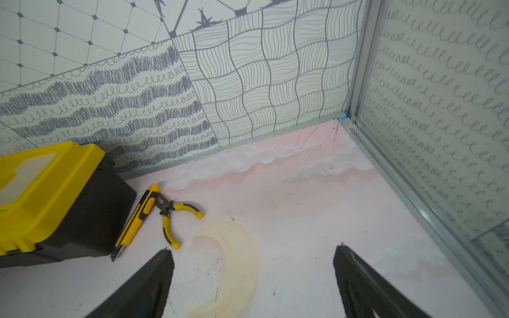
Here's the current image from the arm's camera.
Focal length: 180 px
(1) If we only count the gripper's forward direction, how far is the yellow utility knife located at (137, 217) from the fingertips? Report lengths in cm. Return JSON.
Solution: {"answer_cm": 23.2}
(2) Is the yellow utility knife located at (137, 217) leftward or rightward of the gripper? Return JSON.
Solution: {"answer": "left"}
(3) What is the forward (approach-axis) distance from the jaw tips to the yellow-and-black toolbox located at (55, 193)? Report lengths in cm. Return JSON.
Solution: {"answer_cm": 17.5}
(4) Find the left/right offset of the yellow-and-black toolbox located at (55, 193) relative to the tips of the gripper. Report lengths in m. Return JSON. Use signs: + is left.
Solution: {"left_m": 0.331}
